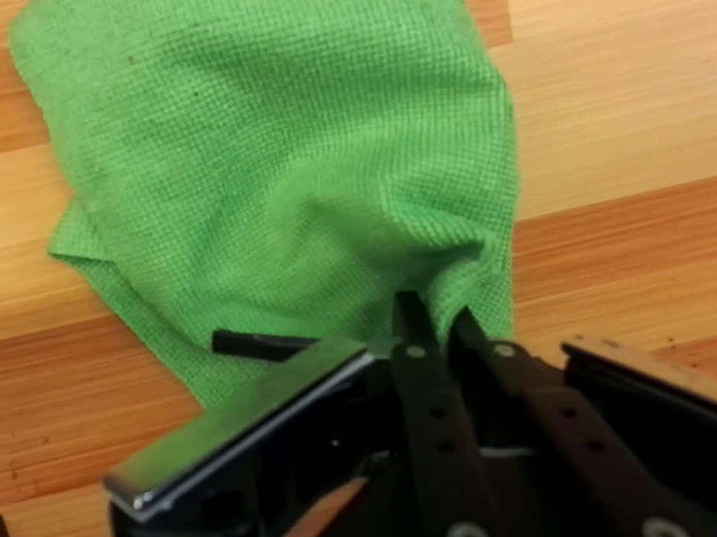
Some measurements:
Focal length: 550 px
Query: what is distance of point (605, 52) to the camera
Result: 0.19 meters
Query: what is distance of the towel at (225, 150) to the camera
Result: 0.17 meters
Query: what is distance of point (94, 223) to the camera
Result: 0.17 meters
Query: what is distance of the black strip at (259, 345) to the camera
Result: 0.17 meters
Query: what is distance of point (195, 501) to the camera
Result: 0.08 meters
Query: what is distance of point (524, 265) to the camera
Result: 0.20 meters
